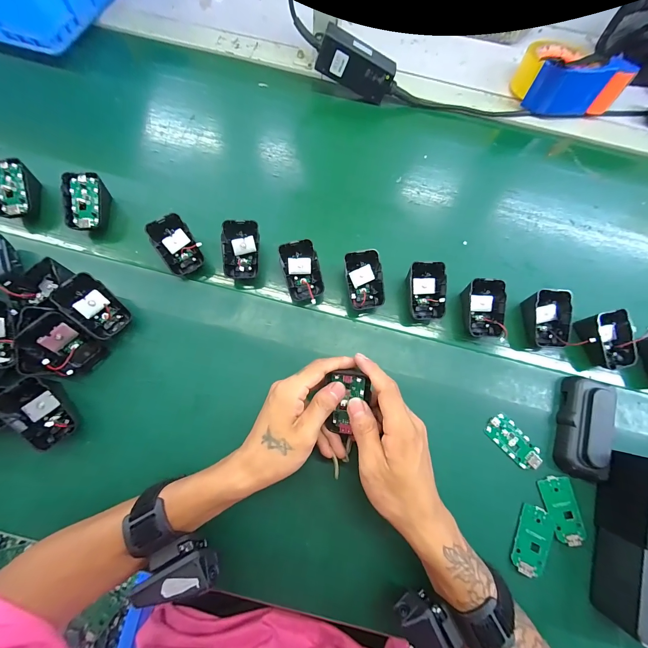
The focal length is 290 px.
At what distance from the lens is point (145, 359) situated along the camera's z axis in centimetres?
34.5

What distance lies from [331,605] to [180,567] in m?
0.152

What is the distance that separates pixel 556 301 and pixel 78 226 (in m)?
0.594

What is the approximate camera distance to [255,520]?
0.288 meters

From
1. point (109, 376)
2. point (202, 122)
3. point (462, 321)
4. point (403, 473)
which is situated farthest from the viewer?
point (202, 122)

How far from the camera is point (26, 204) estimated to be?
373 mm

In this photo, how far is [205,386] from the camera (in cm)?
36.6

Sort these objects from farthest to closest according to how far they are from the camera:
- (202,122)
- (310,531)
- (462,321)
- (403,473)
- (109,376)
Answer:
(202,122), (462,321), (109,376), (310,531), (403,473)

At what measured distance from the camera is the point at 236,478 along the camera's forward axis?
0.247 metres

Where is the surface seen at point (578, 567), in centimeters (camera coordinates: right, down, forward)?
(26.4, 25.2, 30.4)

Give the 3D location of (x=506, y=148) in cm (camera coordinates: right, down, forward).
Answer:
(30.2, -29.1, 48.6)

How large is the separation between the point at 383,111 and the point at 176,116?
1.125 feet

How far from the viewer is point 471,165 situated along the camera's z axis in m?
0.495

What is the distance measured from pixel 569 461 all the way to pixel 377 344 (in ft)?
0.783

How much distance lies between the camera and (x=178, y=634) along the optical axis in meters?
0.336

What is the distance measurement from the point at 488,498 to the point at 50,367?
47.0 centimetres

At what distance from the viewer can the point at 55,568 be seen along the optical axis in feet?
0.745

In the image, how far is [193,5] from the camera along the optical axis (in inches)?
21.04

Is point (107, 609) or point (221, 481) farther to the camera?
point (107, 609)

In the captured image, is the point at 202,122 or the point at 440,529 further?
the point at 202,122

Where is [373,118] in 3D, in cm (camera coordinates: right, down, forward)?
(8.8, -36.7, 52.5)

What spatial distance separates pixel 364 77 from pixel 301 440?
51.7 cm

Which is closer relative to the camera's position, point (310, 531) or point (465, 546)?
point (465, 546)
